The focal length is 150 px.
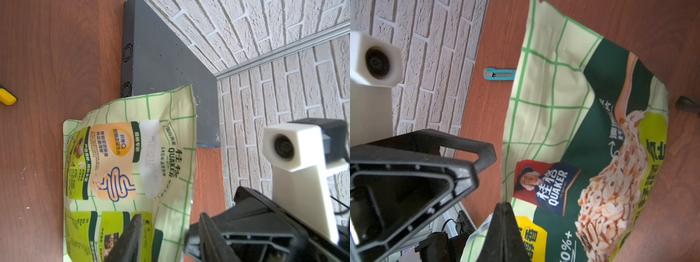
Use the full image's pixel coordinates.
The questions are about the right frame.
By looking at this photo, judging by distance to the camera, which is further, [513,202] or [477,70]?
[477,70]

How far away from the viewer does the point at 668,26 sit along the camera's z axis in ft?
0.696

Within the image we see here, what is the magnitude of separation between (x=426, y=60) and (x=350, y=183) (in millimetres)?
542

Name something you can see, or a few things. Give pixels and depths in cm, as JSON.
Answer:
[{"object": "teal cutter", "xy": [499, 74], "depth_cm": 41.5}]

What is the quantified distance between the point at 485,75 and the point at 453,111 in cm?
24.2

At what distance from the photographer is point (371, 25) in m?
0.355

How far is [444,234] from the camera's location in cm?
38.7

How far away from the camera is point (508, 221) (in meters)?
0.076

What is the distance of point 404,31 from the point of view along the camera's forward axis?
41.1 centimetres

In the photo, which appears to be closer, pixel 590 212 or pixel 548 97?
pixel 548 97

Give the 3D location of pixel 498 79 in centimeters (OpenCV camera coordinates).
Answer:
(-7.9, -13.8, 41.5)

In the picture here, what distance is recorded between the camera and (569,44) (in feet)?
0.283

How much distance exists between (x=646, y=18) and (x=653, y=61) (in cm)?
6.0

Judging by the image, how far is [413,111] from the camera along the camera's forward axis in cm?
48.4

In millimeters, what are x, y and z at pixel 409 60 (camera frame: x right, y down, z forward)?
(-386, -219, 437)

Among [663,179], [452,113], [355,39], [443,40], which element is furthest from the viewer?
[452,113]

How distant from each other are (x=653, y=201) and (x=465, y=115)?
533mm

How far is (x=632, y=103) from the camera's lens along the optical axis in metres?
0.128
